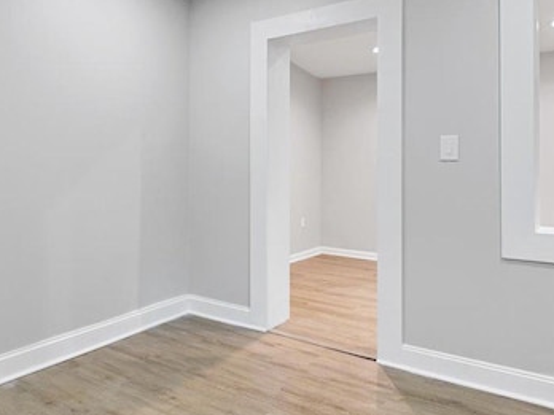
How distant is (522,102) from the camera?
248cm

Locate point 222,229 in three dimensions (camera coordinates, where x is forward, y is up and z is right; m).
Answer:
(3.54, -0.16, -0.41)

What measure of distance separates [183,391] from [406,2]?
2384 mm

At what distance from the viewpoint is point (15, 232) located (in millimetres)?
2450

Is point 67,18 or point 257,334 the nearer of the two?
point 67,18

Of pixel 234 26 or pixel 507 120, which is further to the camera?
pixel 234 26

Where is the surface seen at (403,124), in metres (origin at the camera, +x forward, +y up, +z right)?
(2.79, 0.46, 0.68)

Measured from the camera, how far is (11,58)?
2370 mm

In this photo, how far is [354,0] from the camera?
2906mm

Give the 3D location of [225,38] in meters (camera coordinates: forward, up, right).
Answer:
(3.42, 1.21, -0.38)

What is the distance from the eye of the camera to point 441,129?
2.69 metres

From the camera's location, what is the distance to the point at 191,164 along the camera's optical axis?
3.64m

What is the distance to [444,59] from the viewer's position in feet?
8.74

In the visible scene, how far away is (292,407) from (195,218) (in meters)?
1.69

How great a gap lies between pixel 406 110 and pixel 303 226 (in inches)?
144

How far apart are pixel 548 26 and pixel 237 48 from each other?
3.19 meters

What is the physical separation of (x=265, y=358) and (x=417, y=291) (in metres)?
0.94

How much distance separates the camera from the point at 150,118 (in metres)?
3.29

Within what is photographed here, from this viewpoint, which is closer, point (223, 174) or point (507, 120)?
point (507, 120)

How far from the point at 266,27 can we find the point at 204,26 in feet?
1.87

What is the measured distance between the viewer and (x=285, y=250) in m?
3.61
